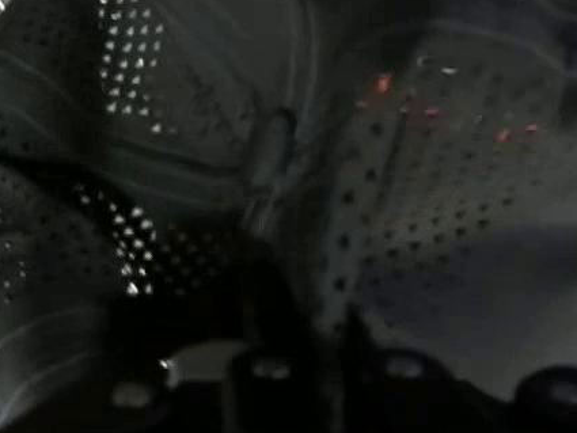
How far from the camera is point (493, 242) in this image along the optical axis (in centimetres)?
17.0

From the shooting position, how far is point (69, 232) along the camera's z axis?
184 mm

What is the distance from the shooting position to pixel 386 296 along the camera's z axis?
0.541 ft

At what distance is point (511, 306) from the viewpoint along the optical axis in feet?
0.581

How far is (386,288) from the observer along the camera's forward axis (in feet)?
0.541

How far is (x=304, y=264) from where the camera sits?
15.7 centimetres

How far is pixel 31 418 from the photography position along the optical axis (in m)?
0.112

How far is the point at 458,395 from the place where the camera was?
127mm
